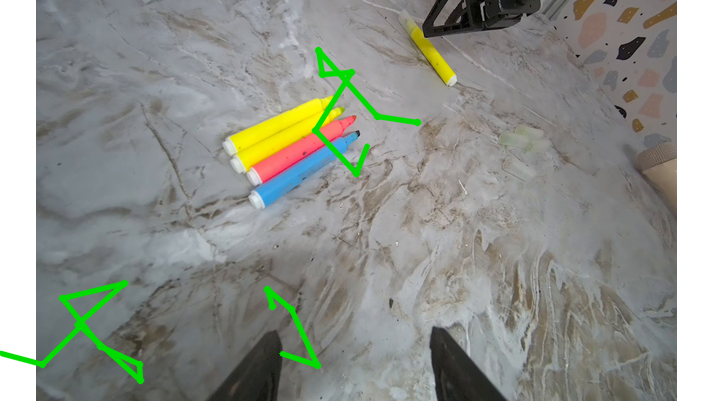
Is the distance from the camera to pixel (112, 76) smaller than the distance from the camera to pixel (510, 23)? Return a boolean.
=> true
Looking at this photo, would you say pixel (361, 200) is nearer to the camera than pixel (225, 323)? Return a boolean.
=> false
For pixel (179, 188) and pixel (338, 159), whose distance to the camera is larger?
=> pixel (338, 159)
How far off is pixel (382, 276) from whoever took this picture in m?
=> 0.196
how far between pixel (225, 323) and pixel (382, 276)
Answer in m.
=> 0.116
